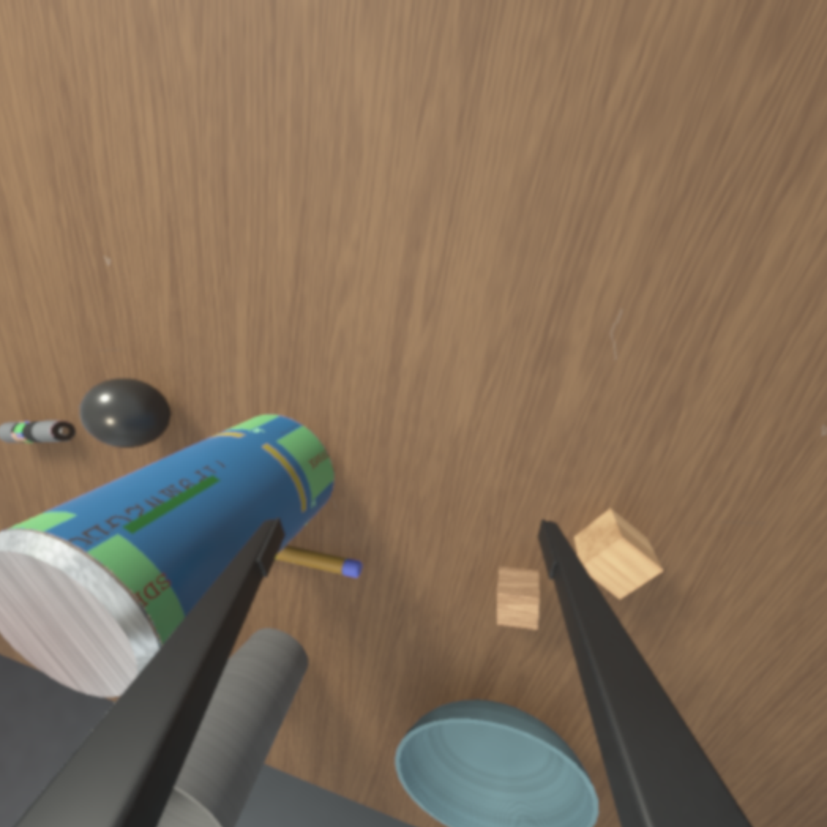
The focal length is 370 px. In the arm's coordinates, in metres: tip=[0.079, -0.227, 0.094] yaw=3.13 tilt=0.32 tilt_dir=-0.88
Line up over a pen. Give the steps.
Pen: pixel (321, 561)
Where the gripper would land: (446, 455)
Error right in the image: about -0.078 m
Error up in the image: about -0.076 m
Image right, in the arm's axes = (cos(yaw), sin(yaw)) = (cos(3.13), sin(3.13)) = (-1.000, 0.012)
Image up, in the arm's axes = (-sin(yaw), cos(yaw)) = (-0.012, -1.000)
Move = error right * image right + error up * image up = -0.078 * (-1.000, 0.012) + (-0.076) * (-0.012, -1.000) = (0.079, 0.075) m
Goal = tip + move = (0.079, -0.227) + (0.079, 0.075) = (0.158, -0.152) m
Length of the move = sqrt(0.079^2 + 0.075^2) = 0.109 m
Lined up to begin with (within 0.02 m)? 0.109 >= 0.02, so no
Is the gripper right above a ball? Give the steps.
Ball: pixel (125, 412)
Where the gripper would land: (446, 455)
Error right in the image: about -0.165 m
Error up in the image: about 0.023 m
Image right, in the arm's axes = (cos(yaw), sin(yaw)) = (cos(3.13), sin(3.13)) = (-1.000, 0.012)
Image up, in the arm's axes = (-sin(yaw), cos(yaw)) = (-0.012, -1.000)
Move = error right * image right + error up * image up = -0.165 * (-1.000, 0.012) + 0.023 * (-0.012, -1.000) = (0.165, -0.025) m
Goal = tip + move = (0.079, -0.227) + (0.165, -0.025) = (0.244, -0.252) m
Length of the move = sqrt(0.165^2 + (-0.025)^2) = 0.167 m
Lined up (within 0.02 m)? 0.167 >= 0.02, so no
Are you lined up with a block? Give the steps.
Block: pixel (518, 598)
Where the gripper would land: (446, 455)
Error right in the image: about 0.044 m
Error up in the image: about -0.068 m
Image right, in the arm's axes = (cos(yaw), sin(yaw)) = (cos(3.13), sin(3.13)) = (-1.000, 0.012)
Image up, in the arm's axes = (-sin(yaw), cos(yaw)) = (-0.012, -1.000)
Move = error right * image right + error up * image up = 0.044 * (-1.000, 0.012) + (-0.068) * (-0.012, -1.000) = (-0.043, 0.069) m
Goal = tip + move = (0.079, -0.227) + (-0.043, 0.069) = (0.036, -0.158) m
Length of the move = sqrt((-0.043)^2 + 0.069^2) = 0.081 m
Lined up (within 0.02 m)? 0.081 >= 0.02, so no
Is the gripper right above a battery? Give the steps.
Battery: pixel (37, 431)
Where the gripper would land: (446, 455)
Error right in the image: about -0.269 m
Error up in the image: about -0.002 m
Image right, in the arm's axes = (cos(yaw), sin(yaw)) = (cos(3.13), sin(3.13)) = (-1.000, 0.012)
Image up, in the arm's axes = (-sin(yaw), cos(yaw)) = (-0.012, -1.000)
Move = error right * image right + error up * image up = -0.269 * (-1.000, 0.012) + (-0.002) * (-0.012, -1.000) = (0.269, -0.001) m
Goal = tip + move = (0.079, -0.227) + (0.269, -0.001) = (0.348, -0.228) m
Length of the move = sqrt(0.269^2 + (-0.001)^2) = 0.269 m
Lined up (within 0.02 m)? 0.269 >= 0.02, so no
